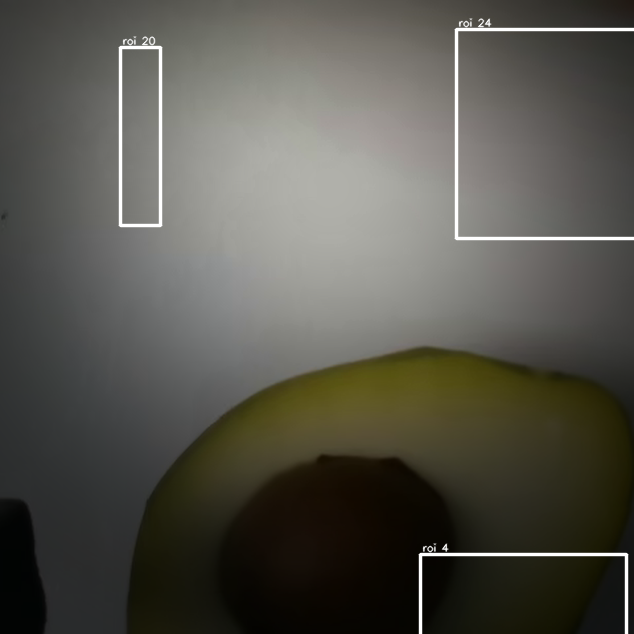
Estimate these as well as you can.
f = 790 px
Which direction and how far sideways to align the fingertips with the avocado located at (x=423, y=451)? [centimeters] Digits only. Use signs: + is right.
1.3

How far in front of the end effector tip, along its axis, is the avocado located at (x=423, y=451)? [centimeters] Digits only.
1.5

